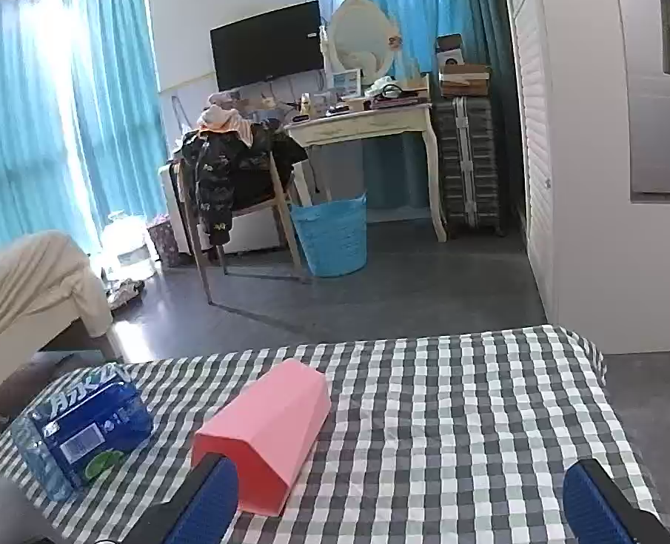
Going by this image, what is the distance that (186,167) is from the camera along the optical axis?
186.2 cm

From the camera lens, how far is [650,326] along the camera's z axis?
103.9cm

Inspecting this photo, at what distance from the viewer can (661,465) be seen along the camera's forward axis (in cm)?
71.7

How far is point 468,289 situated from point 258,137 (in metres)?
1.036

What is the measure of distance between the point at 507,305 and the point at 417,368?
1302 millimetres

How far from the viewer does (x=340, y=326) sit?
1624 millimetres

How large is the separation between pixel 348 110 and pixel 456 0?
92.2 centimetres

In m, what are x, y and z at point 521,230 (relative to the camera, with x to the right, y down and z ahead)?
(0.931, -0.228, 2.174)

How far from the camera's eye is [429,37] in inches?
91.17

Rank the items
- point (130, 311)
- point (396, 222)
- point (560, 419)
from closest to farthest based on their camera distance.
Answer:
point (560, 419) → point (130, 311) → point (396, 222)

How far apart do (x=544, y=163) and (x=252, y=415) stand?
1.145 metres

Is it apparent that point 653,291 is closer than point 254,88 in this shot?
Yes

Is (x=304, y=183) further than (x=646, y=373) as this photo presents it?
Yes

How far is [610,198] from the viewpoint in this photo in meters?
0.958

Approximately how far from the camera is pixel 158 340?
1851 millimetres

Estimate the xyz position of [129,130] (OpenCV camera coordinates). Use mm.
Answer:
(-1622, -1136, 3219)

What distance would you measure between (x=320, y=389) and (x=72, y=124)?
3924 mm

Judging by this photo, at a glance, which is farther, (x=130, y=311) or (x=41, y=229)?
(x=41, y=229)

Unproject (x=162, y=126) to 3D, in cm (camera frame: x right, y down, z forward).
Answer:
(-127.8, -108.0, 307.6)

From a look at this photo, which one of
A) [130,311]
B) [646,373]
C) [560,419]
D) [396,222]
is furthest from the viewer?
[396,222]

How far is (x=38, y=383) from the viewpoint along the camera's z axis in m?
1.636

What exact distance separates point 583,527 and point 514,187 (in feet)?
7.681

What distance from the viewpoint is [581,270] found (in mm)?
1048
